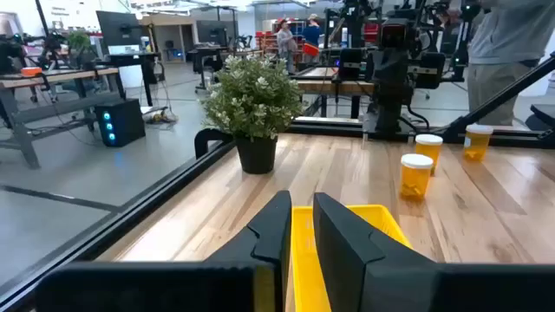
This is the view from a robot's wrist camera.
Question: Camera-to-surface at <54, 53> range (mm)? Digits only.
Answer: 2856

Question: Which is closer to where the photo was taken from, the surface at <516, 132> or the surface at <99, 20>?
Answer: surface at <516, 132>

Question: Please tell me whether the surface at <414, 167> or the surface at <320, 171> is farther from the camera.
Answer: surface at <320, 171>

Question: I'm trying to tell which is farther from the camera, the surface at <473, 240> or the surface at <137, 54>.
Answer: surface at <137, 54>

